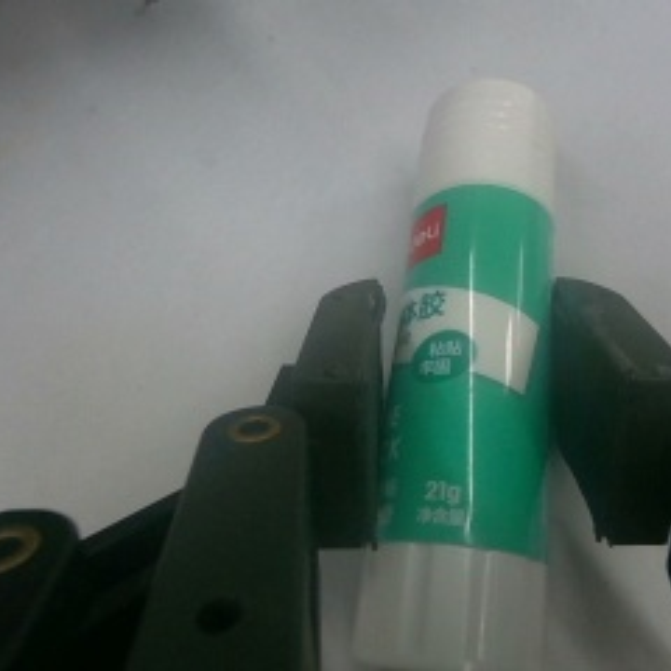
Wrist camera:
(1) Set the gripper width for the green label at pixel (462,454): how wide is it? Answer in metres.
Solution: roughly 0.020 metres
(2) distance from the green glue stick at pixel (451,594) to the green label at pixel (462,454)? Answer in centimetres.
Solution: roughly 1.6 centimetres
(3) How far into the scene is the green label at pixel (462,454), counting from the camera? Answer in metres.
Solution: roughly 0.073 metres
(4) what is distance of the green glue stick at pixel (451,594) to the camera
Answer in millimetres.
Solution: roughly 67 millimetres
